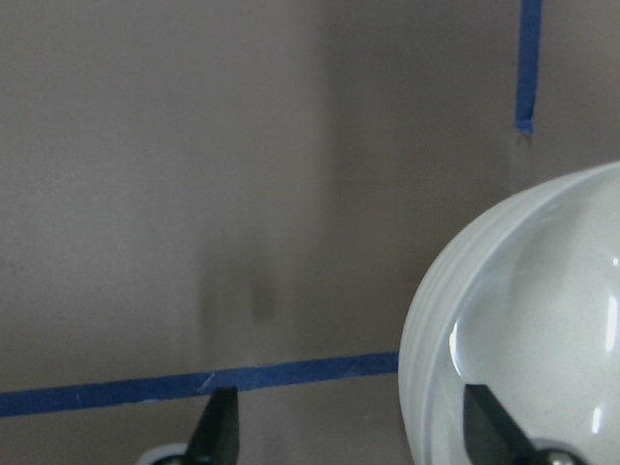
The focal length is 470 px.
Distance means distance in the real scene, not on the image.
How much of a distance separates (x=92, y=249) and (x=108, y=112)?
50 mm

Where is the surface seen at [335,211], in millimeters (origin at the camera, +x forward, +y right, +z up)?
(192, 10, 9)

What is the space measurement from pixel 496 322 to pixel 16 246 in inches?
7.58

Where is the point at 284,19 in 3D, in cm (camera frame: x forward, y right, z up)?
(17.7, -1.0, 7.9)

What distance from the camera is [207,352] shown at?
18.9 centimetres

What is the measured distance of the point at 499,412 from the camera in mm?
139

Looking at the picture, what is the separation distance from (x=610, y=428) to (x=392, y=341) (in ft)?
0.342

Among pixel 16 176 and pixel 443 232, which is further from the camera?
pixel 443 232

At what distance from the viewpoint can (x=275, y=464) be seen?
202 mm

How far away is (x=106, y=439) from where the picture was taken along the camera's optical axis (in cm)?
18.6

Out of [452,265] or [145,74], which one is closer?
[145,74]

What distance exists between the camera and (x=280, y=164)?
0.605 feet

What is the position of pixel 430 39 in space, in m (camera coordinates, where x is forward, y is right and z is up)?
(0.189, 0.048, 0.077)

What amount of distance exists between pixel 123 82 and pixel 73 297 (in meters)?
0.081

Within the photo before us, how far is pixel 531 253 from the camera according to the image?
203 millimetres

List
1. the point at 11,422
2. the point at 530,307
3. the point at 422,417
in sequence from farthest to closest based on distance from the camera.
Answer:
the point at 530,307, the point at 11,422, the point at 422,417

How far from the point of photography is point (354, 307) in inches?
7.85

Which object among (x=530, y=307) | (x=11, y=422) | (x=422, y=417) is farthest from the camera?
(x=530, y=307)

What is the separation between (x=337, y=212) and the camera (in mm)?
192

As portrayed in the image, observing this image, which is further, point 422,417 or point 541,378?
point 541,378

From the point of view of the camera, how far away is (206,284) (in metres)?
0.185

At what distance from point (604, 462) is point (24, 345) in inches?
9.49

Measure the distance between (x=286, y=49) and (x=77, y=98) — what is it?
0.253 ft
